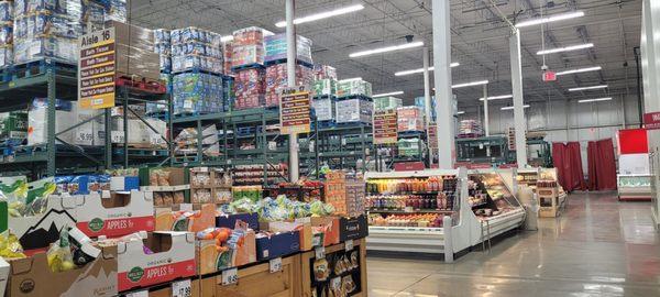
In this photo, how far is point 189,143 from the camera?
10.5m

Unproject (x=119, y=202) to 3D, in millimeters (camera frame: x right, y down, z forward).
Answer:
(-1378, 356, 3330)

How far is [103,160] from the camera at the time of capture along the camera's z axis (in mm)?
6754

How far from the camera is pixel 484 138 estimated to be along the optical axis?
19703 mm

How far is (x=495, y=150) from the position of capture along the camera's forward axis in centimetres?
2230

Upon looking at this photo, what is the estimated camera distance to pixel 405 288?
19.9 ft

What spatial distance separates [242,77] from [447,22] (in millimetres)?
4141

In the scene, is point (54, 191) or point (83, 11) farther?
point (83, 11)

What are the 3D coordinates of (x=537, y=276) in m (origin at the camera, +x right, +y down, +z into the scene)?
(2.71, 1.67, 6.64)

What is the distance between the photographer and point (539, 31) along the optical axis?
20000 millimetres

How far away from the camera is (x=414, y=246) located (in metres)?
7.89

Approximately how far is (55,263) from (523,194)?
432 inches

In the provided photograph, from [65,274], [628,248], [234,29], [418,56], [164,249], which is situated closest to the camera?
[65,274]

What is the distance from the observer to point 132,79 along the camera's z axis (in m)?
6.52

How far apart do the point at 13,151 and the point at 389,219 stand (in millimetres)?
5532

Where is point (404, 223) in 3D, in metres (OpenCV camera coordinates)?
(1.19, 1.21, 8.16)

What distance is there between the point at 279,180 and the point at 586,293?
8.51 metres

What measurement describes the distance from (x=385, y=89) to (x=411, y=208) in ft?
77.4

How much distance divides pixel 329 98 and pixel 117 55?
19.4ft

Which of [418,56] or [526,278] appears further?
[418,56]

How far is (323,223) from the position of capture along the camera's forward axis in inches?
157

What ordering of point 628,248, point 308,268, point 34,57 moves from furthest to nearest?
1. point 628,248
2. point 34,57
3. point 308,268

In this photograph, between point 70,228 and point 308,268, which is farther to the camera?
point 308,268
